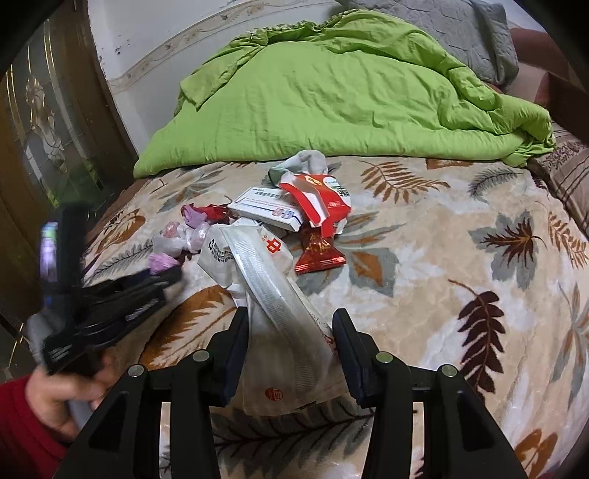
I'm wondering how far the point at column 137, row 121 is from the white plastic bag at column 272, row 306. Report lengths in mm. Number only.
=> 1316
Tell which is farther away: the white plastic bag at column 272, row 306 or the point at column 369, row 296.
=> point at column 369, row 296
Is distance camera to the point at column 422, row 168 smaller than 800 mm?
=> Yes.
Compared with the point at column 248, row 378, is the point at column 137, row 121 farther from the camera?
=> Yes.
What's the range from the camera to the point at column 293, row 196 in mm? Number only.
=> 232
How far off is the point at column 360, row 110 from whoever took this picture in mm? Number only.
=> 415
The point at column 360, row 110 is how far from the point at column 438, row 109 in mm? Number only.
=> 213
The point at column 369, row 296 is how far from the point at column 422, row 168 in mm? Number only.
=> 300
